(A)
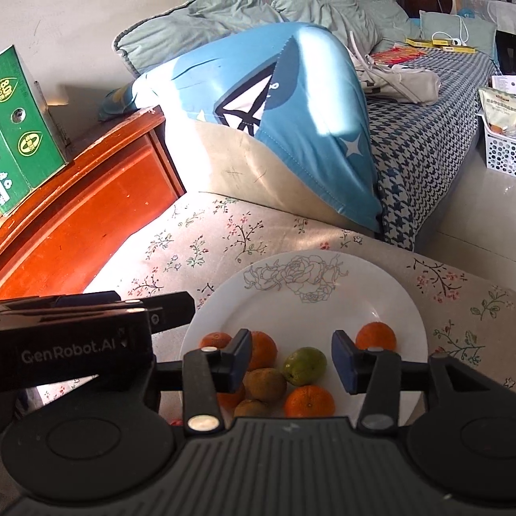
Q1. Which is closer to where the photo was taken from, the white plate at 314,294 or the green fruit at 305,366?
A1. The green fruit.

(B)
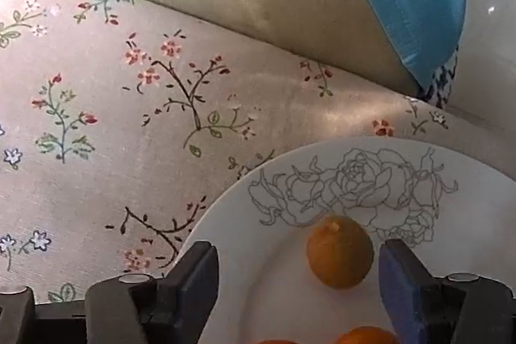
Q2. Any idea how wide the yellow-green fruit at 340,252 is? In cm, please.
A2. Approx. 2.9 centimetres.

